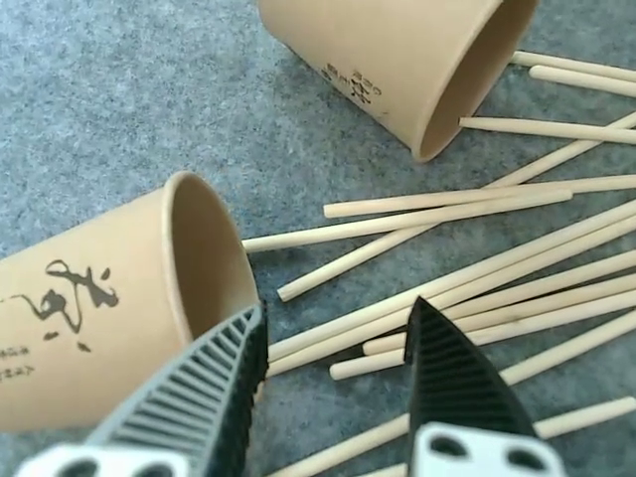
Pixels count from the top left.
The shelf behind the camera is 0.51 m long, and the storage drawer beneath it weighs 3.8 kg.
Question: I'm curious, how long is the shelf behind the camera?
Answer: The shelf behind the camera is 0.51 m long.

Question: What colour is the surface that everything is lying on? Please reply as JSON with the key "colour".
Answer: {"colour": "grey"}

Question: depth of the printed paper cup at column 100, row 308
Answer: Approximately 4.3 inches

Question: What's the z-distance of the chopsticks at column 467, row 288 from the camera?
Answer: Approximately 6.3 inches

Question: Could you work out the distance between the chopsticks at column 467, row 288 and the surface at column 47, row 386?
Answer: Approximately 5.2 inches

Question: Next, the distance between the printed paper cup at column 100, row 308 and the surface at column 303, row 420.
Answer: Approximately 3.4 inches

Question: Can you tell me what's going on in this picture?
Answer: Two tan printed cups lie on their sides on a grey surface beside a scatter of thin pale wooden sticks, with a gripper's two dark fingers at the bottom.

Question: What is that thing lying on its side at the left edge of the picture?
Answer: A tan printed cup

